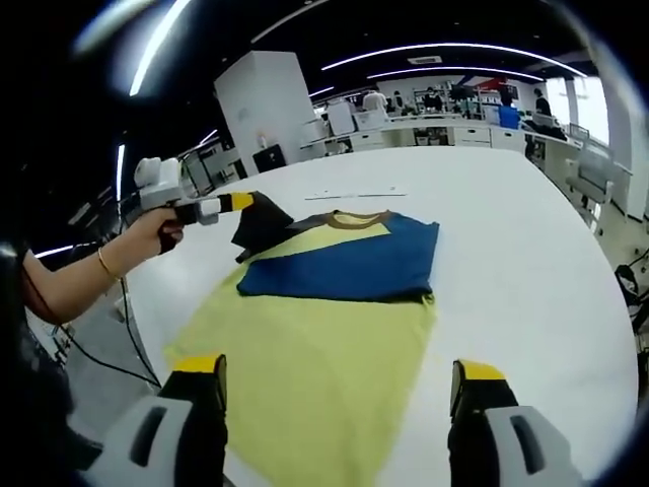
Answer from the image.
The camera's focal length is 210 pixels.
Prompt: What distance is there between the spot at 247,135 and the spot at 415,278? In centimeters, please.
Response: About 333.2 cm, straight-line.

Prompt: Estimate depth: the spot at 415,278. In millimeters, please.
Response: Depth: 241 mm.

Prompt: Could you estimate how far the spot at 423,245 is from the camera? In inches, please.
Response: That's 11.4 in.

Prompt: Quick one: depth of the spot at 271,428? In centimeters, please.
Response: It's roughly 14.9 cm from the lens.

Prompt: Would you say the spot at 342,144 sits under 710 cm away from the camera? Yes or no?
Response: yes

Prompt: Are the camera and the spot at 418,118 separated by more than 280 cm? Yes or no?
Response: yes

